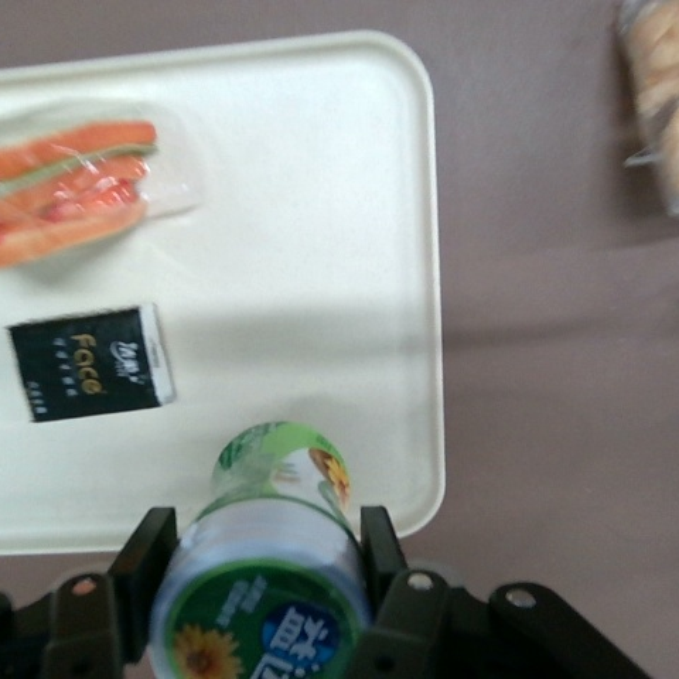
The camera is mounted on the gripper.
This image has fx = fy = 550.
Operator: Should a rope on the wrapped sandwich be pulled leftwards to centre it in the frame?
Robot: no
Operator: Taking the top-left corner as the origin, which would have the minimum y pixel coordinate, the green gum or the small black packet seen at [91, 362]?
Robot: the small black packet
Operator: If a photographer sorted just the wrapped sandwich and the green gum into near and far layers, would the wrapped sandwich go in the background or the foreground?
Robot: the background
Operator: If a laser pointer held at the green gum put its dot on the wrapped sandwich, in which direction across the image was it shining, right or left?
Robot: left
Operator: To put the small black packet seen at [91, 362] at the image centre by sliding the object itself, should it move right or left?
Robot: right
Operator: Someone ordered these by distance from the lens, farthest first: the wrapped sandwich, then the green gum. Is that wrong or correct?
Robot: correct
